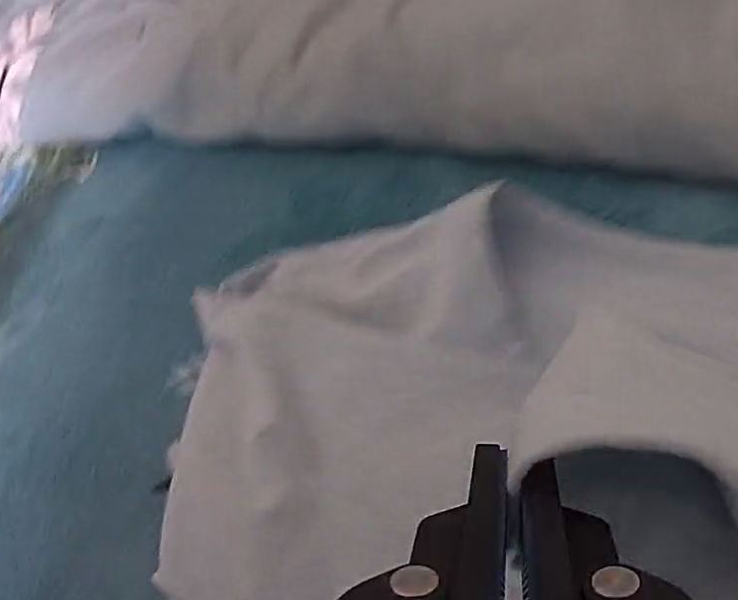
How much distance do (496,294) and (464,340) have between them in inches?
0.76

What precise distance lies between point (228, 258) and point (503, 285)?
5.45 inches

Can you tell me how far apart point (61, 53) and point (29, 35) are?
110 mm

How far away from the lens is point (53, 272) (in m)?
0.334

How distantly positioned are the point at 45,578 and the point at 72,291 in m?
0.157

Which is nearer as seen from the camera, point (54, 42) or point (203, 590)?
point (203, 590)

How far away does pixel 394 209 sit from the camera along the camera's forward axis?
265 millimetres

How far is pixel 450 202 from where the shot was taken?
256 millimetres

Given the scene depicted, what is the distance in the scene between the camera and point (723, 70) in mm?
185

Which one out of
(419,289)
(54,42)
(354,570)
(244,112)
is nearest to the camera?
(354,570)

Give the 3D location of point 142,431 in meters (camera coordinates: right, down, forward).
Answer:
(-0.100, 0.055, 0.247)

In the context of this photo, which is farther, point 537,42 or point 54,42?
point 54,42

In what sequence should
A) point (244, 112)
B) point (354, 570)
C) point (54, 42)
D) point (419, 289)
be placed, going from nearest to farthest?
point (354, 570)
point (419, 289)
point (244, 112)
point (54, 42)

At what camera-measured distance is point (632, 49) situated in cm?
20.3

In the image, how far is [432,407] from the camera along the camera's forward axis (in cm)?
19.3

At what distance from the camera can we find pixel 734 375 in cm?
16.8

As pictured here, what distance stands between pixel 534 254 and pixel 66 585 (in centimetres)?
23.9

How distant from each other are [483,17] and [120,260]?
0.223 m

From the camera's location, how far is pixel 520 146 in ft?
0.762

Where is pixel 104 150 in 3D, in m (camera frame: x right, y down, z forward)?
(-0.189, -0.100, 0.388)

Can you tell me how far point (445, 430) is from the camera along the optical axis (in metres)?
0.187

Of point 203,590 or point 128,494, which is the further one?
point 128,494

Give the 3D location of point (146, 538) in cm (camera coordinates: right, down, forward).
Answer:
(-9.2, 9.2, 21.8)
